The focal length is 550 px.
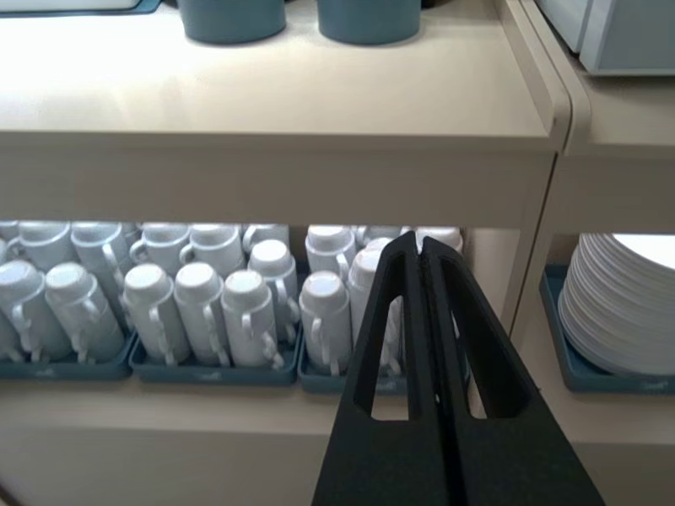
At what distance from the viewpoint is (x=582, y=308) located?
844 mm

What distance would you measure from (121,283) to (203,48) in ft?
1.417

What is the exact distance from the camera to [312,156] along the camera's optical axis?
1.585 ft

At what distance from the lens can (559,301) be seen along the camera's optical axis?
94.0 centimetres

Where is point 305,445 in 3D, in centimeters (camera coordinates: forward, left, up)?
(84.1, 4.9, -29.7)

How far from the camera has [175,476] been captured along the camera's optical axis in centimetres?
94.0

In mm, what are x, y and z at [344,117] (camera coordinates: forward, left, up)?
(486, -7, 118)

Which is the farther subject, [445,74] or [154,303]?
[154,303]

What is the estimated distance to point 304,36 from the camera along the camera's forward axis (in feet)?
2.109

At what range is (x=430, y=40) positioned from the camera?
0.622 meters

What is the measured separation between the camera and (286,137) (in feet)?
1.548

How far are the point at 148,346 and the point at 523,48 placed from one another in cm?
68.0

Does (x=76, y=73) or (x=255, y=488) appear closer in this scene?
(x=76, y=73)

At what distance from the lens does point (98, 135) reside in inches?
19.09

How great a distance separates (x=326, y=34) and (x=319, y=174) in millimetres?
229

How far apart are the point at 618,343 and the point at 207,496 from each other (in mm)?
746

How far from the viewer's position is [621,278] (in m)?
0.750

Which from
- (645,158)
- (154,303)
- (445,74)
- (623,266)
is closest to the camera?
(645,158)

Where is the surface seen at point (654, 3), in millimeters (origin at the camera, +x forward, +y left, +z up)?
(470, -276, 217)

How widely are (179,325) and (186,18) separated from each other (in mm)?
442

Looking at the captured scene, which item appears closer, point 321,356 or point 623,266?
point 623,266

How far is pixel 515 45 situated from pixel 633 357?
51.0 cm

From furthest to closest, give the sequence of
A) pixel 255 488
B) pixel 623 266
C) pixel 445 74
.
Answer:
pixel 255 488, pixel 623 266, pixel 445 74
